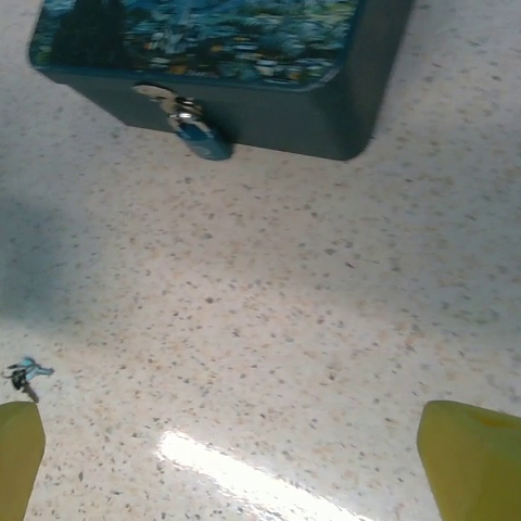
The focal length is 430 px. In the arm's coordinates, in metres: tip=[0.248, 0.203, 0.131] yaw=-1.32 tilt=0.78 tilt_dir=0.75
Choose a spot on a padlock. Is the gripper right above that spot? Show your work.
Padlock: at (188, 125)
Where the gripper would land: (340, 384)
Gap right in the picture ~ -0.061 m
Gap up in the picture ~ 0.131 m
Picture right, in the arm's axes = (cos(yaw), sin(yaw)) = (cos(-1.32), sin(-1.32)) = (0.248, -0.969)
Picture up, in the arm's axes = (-sin(yaw), cos(yaw)) = (0.969, 0.248)
Move = gap right * picture right + gap up * picture up = -0.061 * (0.248, -0.969) + 0.131 * (0.969, 0.248) = (0.112, 0.092) m
Goal = tip + move = (0.248, 0.203) + (0.112, 0.092) = (0.360, 0.295) m
Distance to move = sqrt(0.112**2 + 0.092**2) = 0.145 m
Lined up (within 0.02 m)? 0.145 >= 0.02, so no
